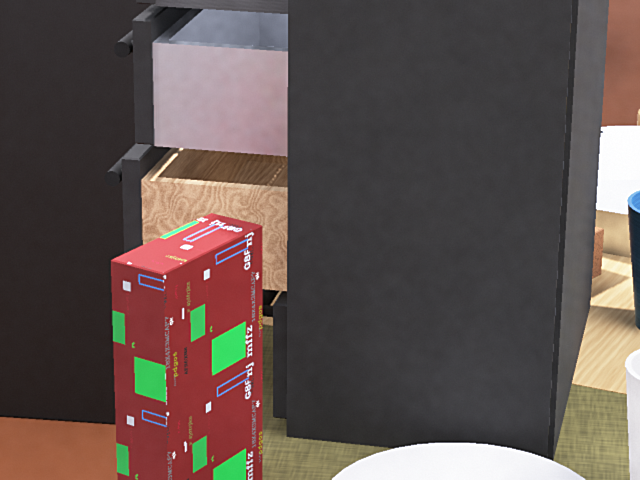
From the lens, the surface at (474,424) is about 1.3 m away.
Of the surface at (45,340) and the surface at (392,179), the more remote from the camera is the surface at (45,340).
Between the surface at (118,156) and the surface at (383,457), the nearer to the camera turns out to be the surface at (383,457).
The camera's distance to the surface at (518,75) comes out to 1.2 m.
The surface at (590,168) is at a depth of 1.4 m.
